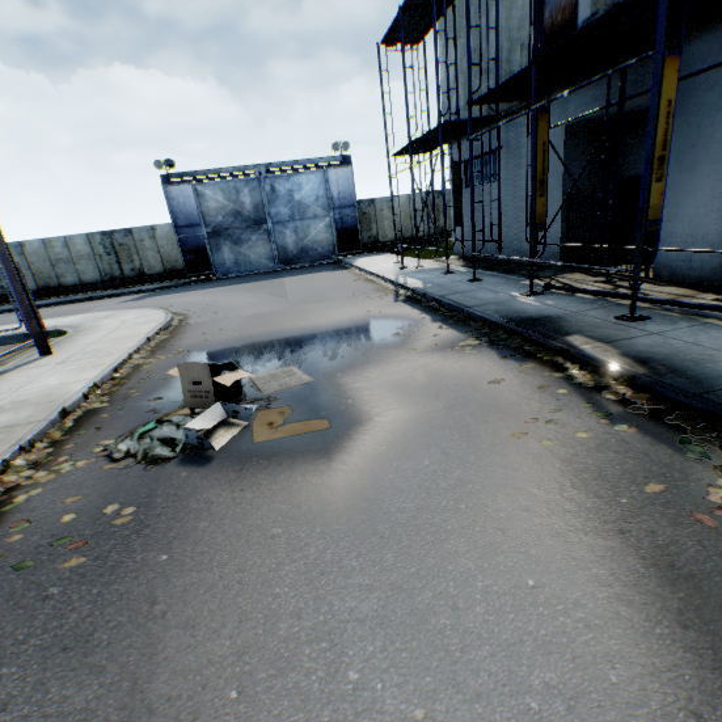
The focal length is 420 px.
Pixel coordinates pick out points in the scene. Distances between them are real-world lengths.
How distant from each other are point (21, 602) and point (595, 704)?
3.88 meters

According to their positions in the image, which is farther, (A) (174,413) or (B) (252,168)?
(B) (252,168)

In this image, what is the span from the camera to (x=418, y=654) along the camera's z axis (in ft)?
7.64

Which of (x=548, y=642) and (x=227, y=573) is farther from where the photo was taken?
(x=227, y=573)

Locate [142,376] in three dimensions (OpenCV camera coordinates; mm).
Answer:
(-4335, 323, 8380)

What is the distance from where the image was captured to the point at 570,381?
559 cm

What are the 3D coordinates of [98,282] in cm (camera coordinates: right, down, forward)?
(-1627, -485, 2658)

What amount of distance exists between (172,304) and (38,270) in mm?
14066

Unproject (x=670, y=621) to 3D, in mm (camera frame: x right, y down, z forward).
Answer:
(1780, 1501, 2319)

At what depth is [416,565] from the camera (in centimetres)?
295

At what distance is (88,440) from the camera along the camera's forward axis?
5.76 m

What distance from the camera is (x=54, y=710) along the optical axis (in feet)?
7.55

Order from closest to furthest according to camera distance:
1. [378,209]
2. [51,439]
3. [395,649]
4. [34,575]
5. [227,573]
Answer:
[395,649], [227,573], [34,575], [51,439], [378,209]

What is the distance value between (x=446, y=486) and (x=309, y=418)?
7.59 ft

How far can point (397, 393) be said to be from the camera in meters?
5.95

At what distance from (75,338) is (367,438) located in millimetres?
11120

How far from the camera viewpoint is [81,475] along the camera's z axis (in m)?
4.87

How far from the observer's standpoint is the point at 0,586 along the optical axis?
330 cm

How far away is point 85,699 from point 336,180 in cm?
2852

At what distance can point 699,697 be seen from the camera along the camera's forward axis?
6.38 ft

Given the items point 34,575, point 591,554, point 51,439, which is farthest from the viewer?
point 51,439

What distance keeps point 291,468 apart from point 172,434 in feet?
7.08

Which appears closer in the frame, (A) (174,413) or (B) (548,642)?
(B) (548,642)
